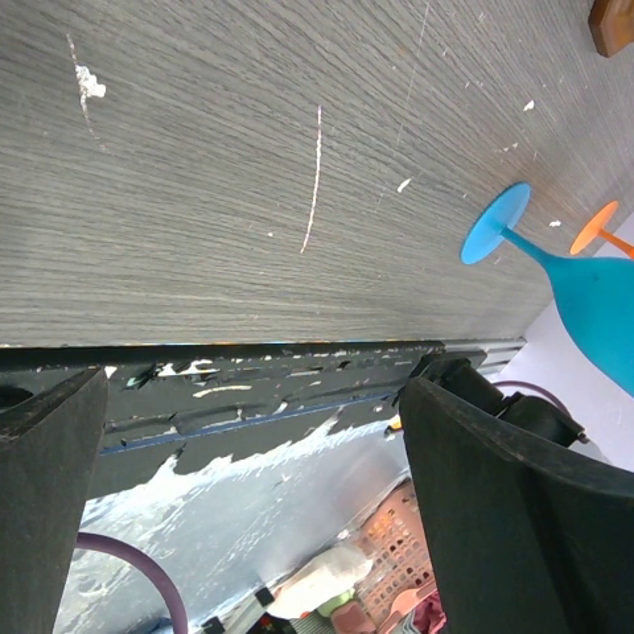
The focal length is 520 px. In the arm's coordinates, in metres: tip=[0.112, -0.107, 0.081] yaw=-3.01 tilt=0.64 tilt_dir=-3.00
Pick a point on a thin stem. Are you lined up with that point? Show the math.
Thin stem: pixel (526, 245)
Going straight down, the gripper lands at: (128, 234)
Gap right in the image: about 0.291 m
Gap up in the image: about -0.134 m
Image right, in the arm's axes = (cos(yaw), sin(yaw)) = (cos(-3.01), sin(-3.01)) = (-0.991, -0.131)
Image up, in the arm's axes = (-sin(yaw), cos(yaw)) = (0.131, -0.991)
Move = gap right * image right + gap up * image up = 0.291 * (-0.991, -0.131) + (-0.134) * (0.131, -0.991) = (-0.306, 0.095) m
Goal = tip + move = (0.112, -0.107) + (-0.306, 0.095) = (-0.194, -0.012) m
Distance to move = sqrt((-0.306)^2 + 0.095^2) = 0.320 m
Lined up (within 0.02 m)? 0.320 >= 0.02, so no
